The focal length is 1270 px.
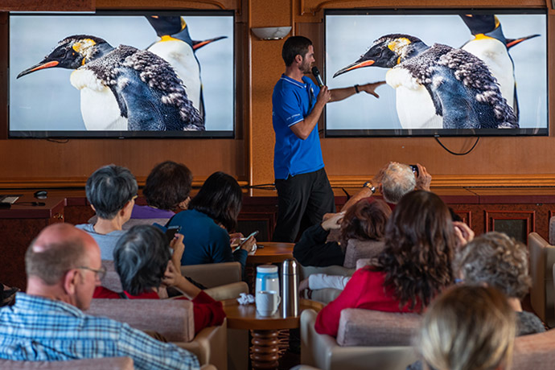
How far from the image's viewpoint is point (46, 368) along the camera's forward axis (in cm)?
293

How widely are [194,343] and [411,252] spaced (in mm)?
716

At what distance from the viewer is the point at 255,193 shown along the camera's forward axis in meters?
10.3

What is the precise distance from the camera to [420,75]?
10.5 metres

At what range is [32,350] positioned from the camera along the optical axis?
308cm

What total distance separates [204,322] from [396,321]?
86 cm

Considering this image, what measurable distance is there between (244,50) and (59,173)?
1858mm

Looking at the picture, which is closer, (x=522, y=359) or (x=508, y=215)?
(x=522, y=359)

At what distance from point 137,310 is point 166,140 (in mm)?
6983

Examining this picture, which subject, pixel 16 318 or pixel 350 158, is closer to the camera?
pixel 16 318

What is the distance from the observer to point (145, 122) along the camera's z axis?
10.5 meters

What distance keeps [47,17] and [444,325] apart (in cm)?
862

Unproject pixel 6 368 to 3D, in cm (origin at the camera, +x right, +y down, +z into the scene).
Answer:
(-64, 43, 300)

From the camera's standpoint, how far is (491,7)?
1044cm

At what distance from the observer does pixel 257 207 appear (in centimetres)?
973

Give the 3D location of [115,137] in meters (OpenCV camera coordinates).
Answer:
(-1.34, -0.39, 10.47)

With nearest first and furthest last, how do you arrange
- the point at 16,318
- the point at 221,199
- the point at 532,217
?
1. the point at 16,318
2. the point at 221,199
3. the point at 532,217

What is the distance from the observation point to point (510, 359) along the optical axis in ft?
7.59

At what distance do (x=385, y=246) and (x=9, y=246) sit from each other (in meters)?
4.19

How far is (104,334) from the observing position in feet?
10.1

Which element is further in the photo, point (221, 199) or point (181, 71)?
point (181, 71)

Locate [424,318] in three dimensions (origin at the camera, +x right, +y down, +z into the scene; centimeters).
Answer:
(26, 24, 228)

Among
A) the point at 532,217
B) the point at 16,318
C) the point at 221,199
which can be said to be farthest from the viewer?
the point at 532,217
